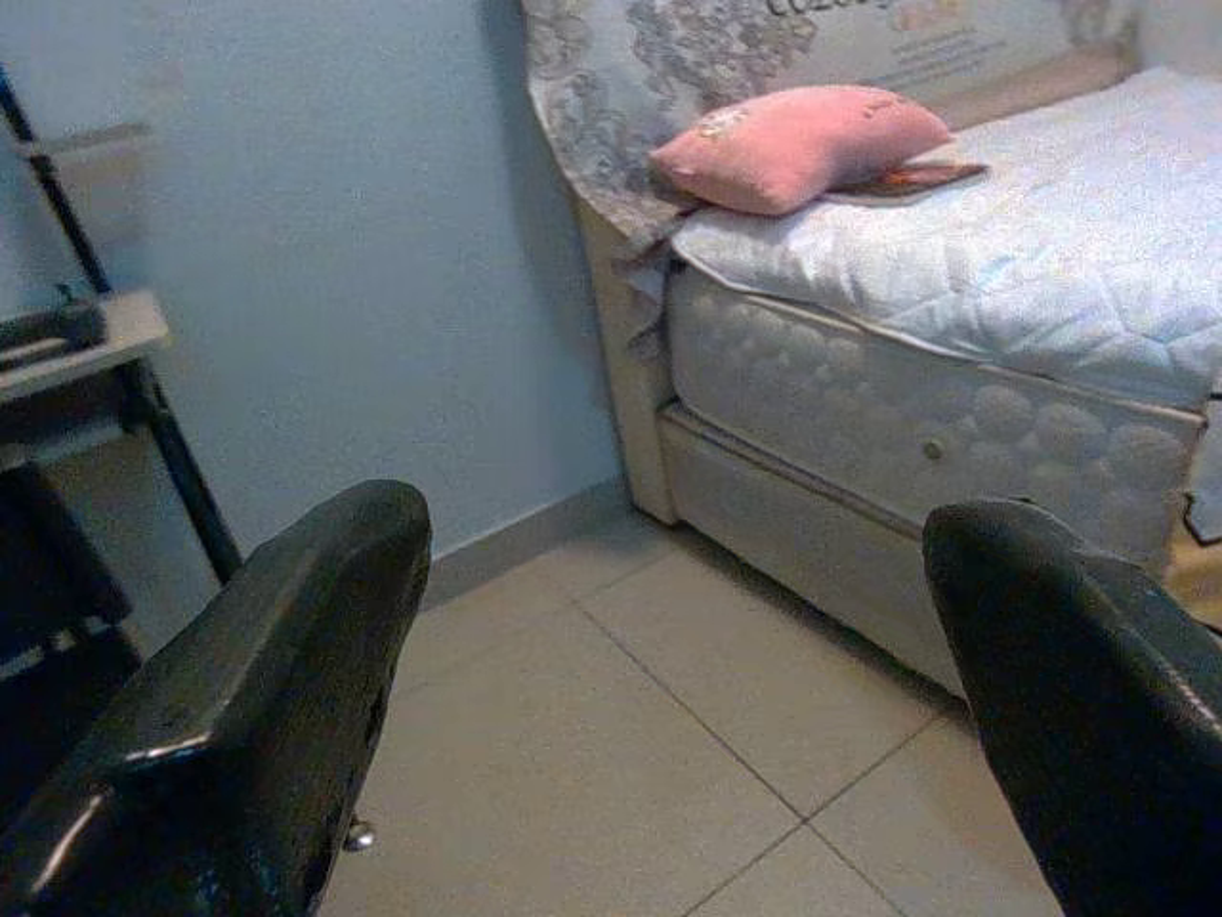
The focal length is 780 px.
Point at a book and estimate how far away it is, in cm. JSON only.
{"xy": [902, 186], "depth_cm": 103.0}
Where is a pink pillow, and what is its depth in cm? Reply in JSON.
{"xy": [766, 153], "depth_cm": 101.2}
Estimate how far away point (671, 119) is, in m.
1.16
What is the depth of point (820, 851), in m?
0.88
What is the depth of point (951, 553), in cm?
9.4
